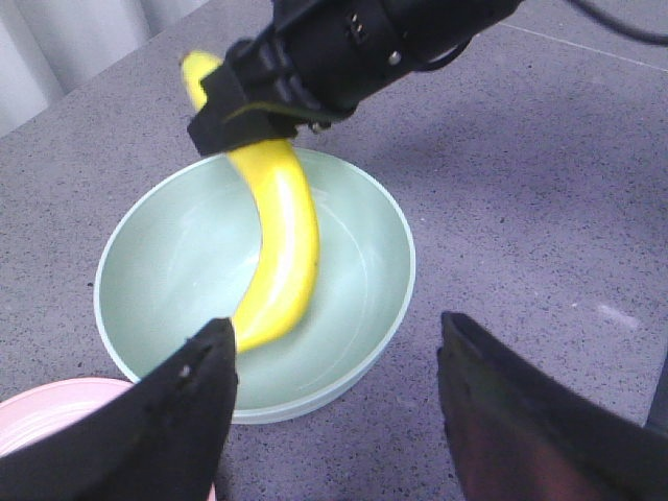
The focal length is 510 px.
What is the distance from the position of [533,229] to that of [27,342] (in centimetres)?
41.4

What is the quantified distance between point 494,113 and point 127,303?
402 millimetres

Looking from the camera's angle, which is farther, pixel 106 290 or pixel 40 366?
pixel 40 366

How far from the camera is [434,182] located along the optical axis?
0.482 meters

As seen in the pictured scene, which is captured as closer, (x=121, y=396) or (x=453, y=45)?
(x=121, y=396)

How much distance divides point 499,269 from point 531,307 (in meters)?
0.039

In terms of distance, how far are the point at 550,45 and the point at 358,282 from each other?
1.363 feet

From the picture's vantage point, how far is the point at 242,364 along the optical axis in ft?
1.160

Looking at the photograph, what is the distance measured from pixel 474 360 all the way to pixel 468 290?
0.325m

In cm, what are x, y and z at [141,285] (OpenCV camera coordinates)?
(-12.7, 3.7, 34.0)

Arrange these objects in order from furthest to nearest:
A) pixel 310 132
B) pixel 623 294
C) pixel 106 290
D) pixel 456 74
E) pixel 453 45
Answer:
pixel 456 74, pixel 310 132, pixel 623 294, pixel 106 290, pixel 453 45

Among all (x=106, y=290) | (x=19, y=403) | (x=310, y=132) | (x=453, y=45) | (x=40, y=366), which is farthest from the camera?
(x=310, y=132)

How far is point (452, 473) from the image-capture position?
1.082 feet

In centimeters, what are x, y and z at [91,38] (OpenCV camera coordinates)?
(-28.2, -22.2, 60.2)

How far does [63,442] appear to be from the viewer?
62 millimetres

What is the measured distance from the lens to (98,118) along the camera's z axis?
542 mm

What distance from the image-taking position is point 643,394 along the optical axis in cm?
35.8

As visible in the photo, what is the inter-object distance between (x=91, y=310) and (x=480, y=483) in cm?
37.9

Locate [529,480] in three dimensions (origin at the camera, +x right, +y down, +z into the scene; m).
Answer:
(0.027, 0.035, 0.072)

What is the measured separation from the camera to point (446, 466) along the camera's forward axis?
332 mm

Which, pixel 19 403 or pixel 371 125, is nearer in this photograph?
pixel 19 403

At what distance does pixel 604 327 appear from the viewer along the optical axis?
1.277 feet

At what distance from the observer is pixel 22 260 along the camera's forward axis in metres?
0.434
